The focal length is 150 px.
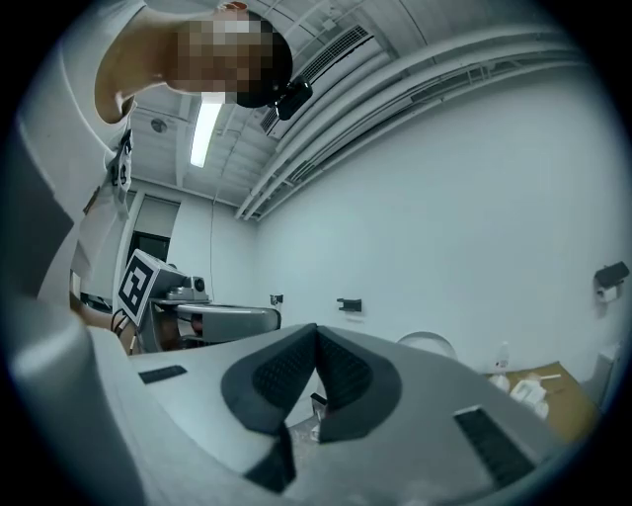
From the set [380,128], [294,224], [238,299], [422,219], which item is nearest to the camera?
[422,219]

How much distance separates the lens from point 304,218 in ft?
5.69

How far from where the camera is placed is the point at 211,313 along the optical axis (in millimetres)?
111

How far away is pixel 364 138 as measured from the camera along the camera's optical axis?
1.16m

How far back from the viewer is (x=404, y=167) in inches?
37.18

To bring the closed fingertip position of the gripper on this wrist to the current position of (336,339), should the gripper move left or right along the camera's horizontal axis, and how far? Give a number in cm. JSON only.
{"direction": "right", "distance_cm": 1.8}

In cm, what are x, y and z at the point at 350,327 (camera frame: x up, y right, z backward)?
(-60.3, 25.0, -105.6)

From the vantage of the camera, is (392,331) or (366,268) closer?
(392,331)

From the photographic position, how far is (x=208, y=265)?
7.056ft

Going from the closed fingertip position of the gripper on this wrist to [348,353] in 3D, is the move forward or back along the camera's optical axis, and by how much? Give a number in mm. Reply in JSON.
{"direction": "back", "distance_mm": 40}

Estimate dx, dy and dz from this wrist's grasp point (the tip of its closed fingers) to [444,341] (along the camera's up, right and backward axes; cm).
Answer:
(-34.2, 55.3, -35.3)

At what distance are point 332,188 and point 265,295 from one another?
5.821 feet

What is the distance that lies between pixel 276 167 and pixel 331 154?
2.055 ft

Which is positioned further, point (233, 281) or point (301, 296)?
point (233, 281)

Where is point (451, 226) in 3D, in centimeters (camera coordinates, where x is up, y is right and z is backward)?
(13.1, 77.3, -68.1)

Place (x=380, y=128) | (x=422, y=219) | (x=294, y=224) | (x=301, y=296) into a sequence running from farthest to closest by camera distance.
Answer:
(x=294, y=224) → (x=301, y=296) → (x=380, y=128) → (x=422, y=219)

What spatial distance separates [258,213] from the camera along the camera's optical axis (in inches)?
108.72

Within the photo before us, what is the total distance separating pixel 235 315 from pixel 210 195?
2.95 m

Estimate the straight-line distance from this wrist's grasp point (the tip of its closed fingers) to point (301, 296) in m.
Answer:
1.50

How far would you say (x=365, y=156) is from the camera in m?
1.23

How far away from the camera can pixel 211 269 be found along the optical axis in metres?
2.17

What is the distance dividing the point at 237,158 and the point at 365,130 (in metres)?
1.67

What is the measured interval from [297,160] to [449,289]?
67.04 inches

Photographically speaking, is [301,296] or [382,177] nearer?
[382,177]

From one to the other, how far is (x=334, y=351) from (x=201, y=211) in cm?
306.7

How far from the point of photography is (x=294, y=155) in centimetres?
149.0

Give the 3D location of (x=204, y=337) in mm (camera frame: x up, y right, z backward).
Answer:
(-79, -102, -103)
